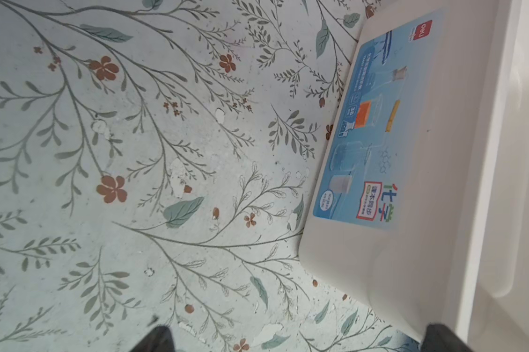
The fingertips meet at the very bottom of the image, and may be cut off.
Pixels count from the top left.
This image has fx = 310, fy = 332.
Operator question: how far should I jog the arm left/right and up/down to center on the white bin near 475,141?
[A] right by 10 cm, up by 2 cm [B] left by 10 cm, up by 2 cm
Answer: [A] right by 10 cm, up by 2 cm
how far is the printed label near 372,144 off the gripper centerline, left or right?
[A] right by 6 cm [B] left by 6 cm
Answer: [A] right by 6 cm
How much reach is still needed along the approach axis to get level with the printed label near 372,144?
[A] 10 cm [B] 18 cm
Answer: [B] 18 cm
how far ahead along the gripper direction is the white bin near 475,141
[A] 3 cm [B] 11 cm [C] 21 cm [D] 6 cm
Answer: [B] 11 cm
